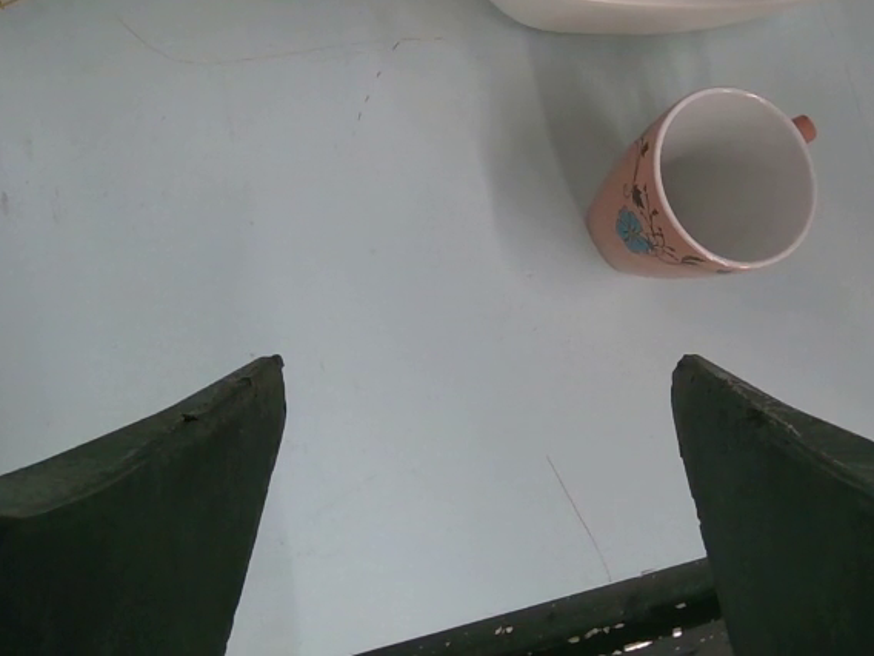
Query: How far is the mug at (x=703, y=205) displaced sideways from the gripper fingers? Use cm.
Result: Right 12 centimetres
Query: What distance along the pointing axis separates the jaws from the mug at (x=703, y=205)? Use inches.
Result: Around 7 inches
